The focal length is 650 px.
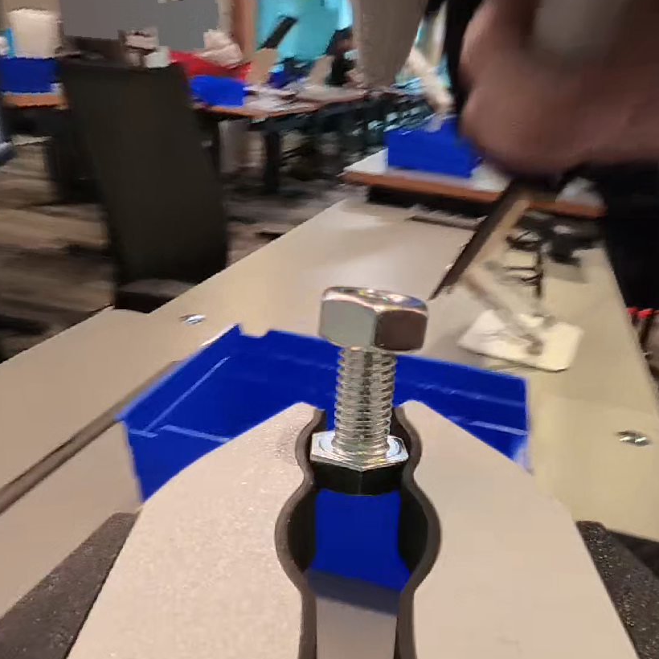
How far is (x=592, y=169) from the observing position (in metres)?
2.073

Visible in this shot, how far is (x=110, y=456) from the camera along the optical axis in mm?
578

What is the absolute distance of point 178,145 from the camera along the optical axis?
1.686 metres

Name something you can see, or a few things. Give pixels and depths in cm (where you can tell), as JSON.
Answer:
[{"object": "blue bin", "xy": [202, 415]}, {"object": "silver nut", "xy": [350, 448], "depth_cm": 10.6}, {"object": "silver bolt", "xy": [369, 362], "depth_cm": 10.4}]

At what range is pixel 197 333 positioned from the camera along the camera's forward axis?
2.894 feet
